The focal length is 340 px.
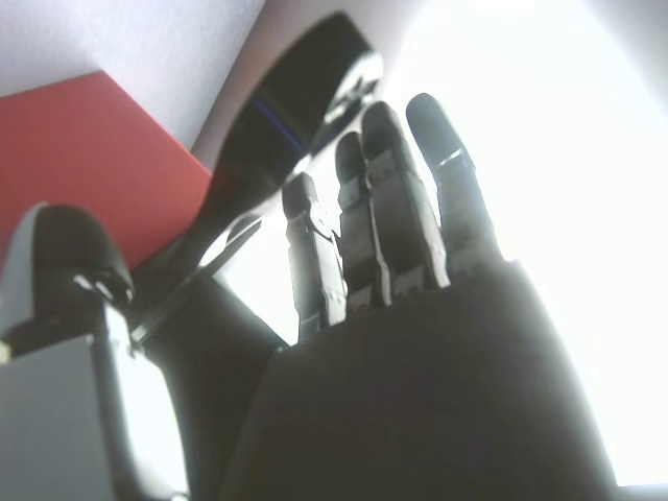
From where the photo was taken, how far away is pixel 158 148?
19.9 centimetres

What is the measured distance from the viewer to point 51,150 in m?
0.160

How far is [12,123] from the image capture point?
0.155m

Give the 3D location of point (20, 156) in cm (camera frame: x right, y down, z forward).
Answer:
(-15.1, -4.9, 15.0)

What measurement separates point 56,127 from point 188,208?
0.231ft

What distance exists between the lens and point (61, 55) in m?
0.173

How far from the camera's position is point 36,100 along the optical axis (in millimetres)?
169

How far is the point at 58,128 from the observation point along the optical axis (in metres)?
0.168

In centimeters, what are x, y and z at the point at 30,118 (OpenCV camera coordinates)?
(-15.8, -7.2, 16.2)

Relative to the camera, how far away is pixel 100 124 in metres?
0.183

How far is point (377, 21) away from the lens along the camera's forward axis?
30.0 centimetres

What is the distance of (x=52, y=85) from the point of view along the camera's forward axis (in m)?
0.180

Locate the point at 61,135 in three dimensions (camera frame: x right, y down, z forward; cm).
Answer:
(-14.6, -6.5, 16.7)
